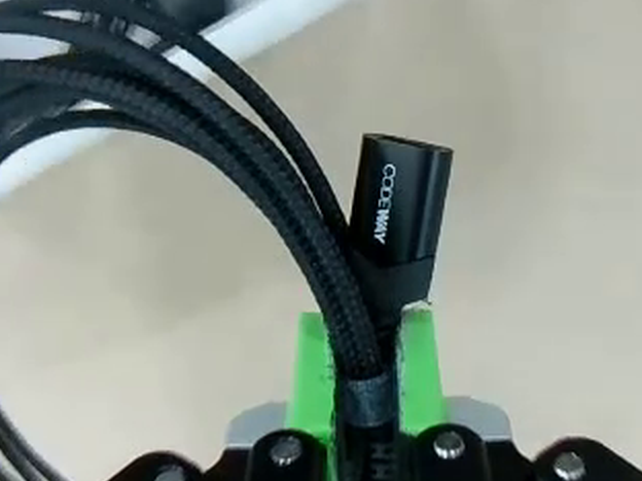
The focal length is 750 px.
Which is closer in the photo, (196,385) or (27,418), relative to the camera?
(196,385)

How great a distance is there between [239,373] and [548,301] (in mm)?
164

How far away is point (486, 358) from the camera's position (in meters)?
0.360

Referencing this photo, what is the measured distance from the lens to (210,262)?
1.263 feet

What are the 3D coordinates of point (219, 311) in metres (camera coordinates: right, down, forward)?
(-0.054, 0.038, 0.389)

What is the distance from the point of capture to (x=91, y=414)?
422 mm

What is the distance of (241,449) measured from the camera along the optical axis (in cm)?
11.4

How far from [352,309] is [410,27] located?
232mm

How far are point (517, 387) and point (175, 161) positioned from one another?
0.681 ft

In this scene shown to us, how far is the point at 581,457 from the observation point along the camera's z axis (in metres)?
0.106

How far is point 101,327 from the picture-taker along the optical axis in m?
0.409

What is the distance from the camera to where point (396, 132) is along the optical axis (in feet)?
1.149

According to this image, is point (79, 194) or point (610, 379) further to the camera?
point (79, 194)

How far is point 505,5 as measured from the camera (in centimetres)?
32.7

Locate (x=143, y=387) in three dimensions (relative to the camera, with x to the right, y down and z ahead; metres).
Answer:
(-0.101, 0.084, 0.409)

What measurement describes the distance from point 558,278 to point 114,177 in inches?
9.24

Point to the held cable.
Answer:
(266, 165)
